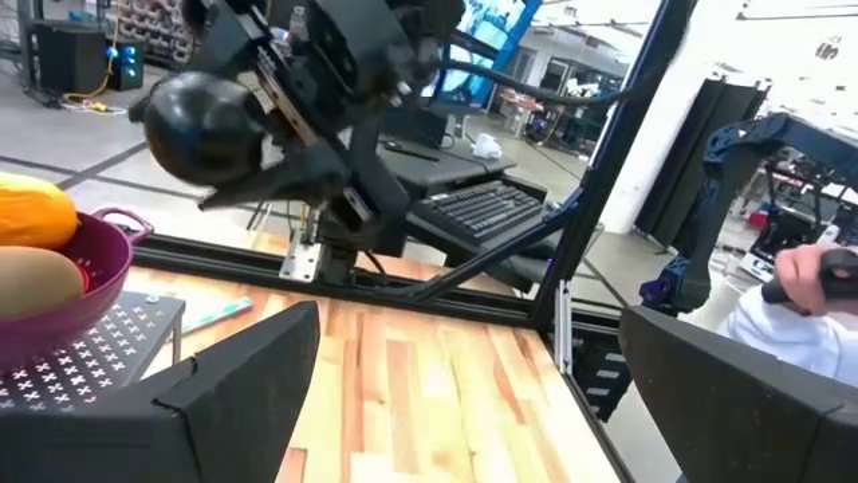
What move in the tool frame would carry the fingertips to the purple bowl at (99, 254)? 10.0 inches left, 2.3 inches down, 7.6 inches forward.
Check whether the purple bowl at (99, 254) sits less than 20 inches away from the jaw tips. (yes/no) Yes.
